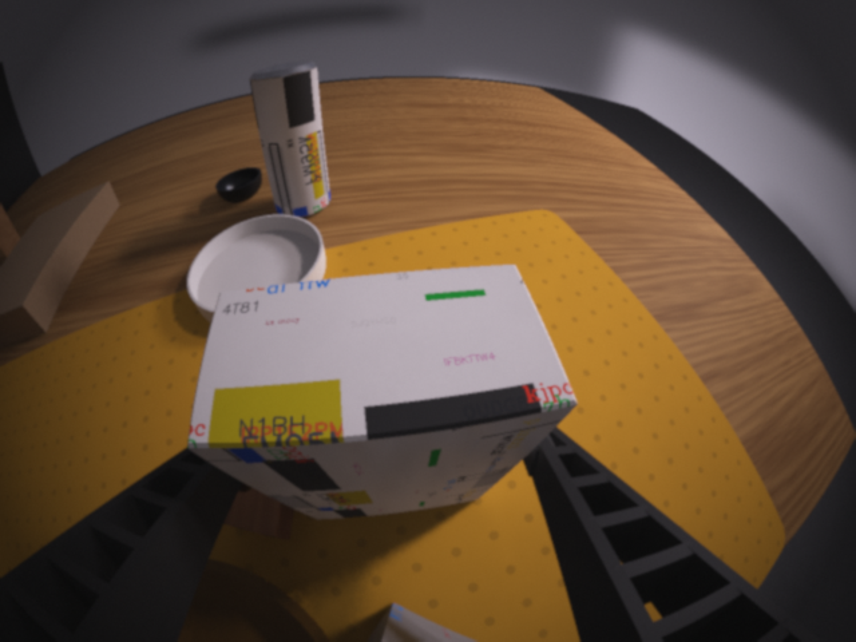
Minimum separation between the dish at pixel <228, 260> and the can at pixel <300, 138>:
0.5 inches
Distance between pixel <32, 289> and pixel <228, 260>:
8.9 inches
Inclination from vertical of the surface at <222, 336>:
90 deg
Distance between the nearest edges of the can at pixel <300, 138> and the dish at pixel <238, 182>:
1.3 inches
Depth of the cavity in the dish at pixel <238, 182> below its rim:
0.6 inches
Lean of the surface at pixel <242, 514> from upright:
90 deg
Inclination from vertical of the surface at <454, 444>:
0 deg
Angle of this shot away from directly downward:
39 deg
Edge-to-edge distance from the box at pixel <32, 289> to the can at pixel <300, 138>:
10.2 inches
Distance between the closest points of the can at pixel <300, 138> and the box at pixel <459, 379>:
7.8 inches
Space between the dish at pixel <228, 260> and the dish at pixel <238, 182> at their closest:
2.4 inches
